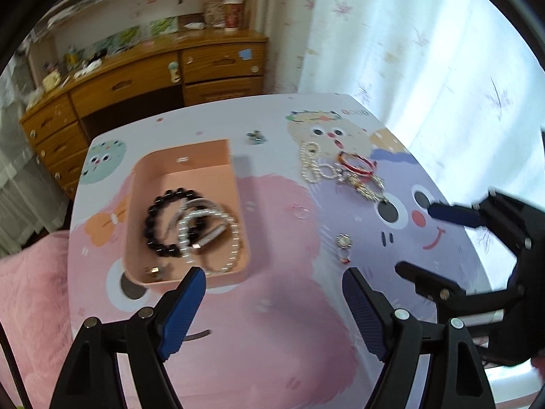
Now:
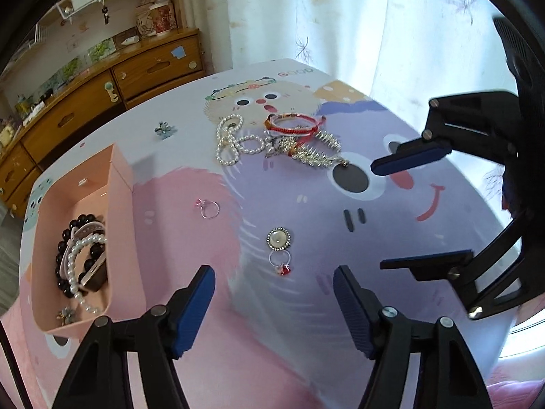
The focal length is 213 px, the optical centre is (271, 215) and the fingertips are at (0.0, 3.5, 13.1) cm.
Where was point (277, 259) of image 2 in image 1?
[342, 253]
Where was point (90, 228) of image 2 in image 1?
[200, 203]
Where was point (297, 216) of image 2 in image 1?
[355, 229]
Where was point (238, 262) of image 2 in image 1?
[318, 251]
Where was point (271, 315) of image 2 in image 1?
[336, 286]
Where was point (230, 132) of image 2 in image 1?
[313, 157]
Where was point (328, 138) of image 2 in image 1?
[377, 179]
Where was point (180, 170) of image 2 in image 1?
[274, 176]
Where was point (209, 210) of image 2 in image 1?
[300, 213]
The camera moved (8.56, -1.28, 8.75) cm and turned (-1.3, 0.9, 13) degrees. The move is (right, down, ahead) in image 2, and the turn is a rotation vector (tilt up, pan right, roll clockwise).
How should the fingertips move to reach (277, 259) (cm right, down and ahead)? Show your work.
In image 1: (342, 253)
Lens distortion: too large to triangulate
Depth ≈ 16.2 cm
Right of the camera = (x − centre x) × depth ÷ focal length = (277 − 271) × 16.2 ÷ 213 = 0.5 cm
Down from the camera = (y − centre y) × depth ÷ focal length = (259 − 215) × 16.2 ÷ 213 = 3.3 cm
Offset = (right, down, depth) − fingertips = (0.5, 3.3, 16.2) − (0.0, 3.5, 13.1) = (0.5, -0.2, 3.1) cm
Between the fingers? no
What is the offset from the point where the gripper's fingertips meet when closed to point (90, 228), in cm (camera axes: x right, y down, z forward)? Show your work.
In image 1: (200, 203)
Lens distortion: too large to triangulate
Depth ≈ 15.0 cm
Right of the camera ≈ -17.6 cm
Down from the camera ≈ 1.3 cm
Offset = (right, down, depth) − fingertips = (-17.6, 1.3, 15.0) − (0.0, 3.5, 13.1) = (-17.6, -2.2, 1.9) cm
Between the fingers? no
